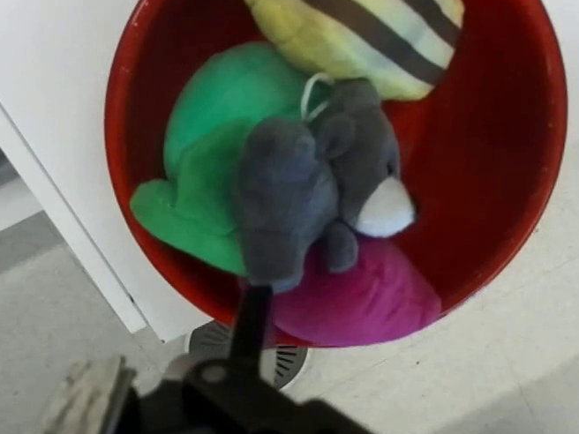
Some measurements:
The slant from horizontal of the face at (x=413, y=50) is 56 degrees.
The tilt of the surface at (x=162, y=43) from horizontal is 61 degrees.
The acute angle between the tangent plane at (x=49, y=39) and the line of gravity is 90 degrees.
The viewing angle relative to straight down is 21 degrees.
